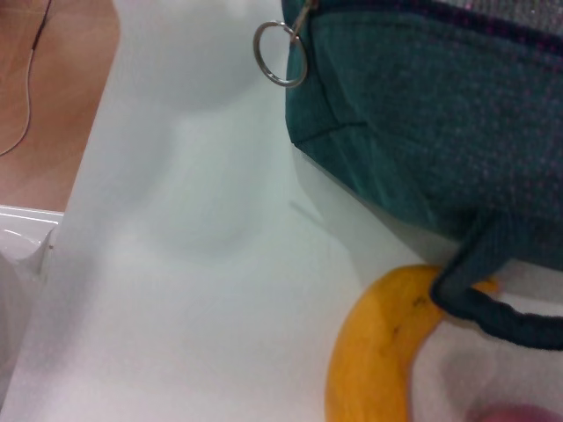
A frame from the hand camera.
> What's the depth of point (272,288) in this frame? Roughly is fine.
30cm
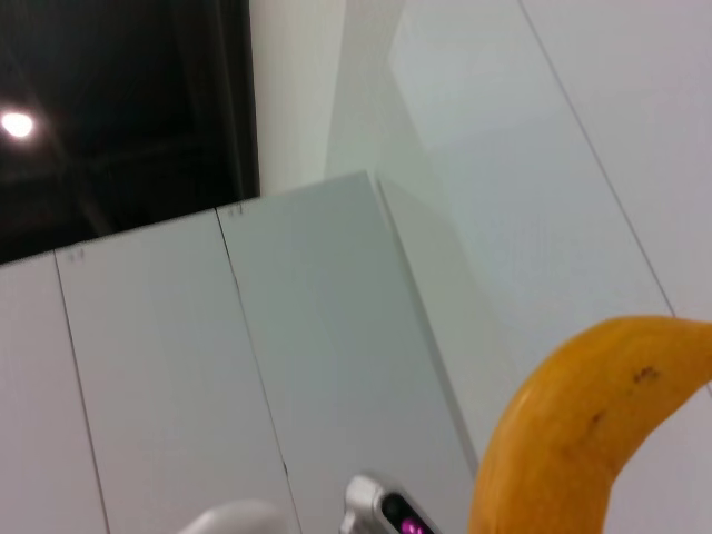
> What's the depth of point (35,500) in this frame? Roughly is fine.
134cm
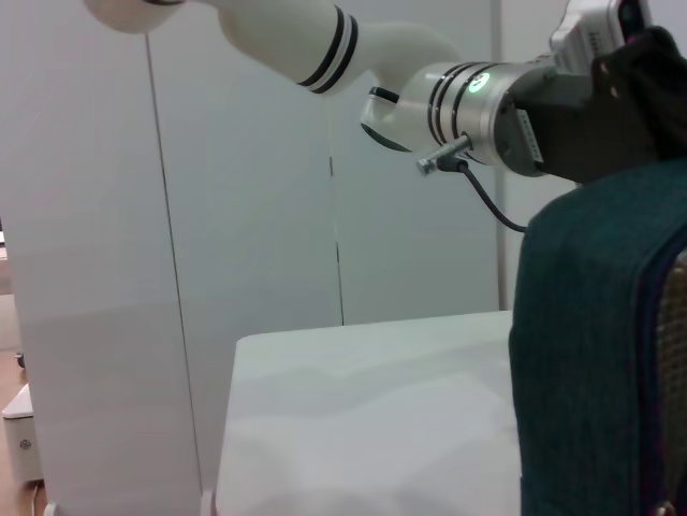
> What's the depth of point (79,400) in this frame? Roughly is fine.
150cm
